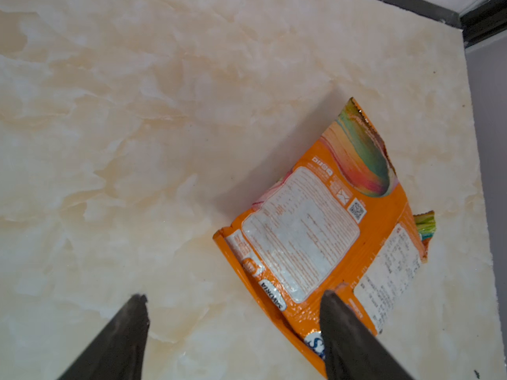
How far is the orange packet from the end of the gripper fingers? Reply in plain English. Distance from the claw tips to the orange packet is estimated at 9.7 centimetres.
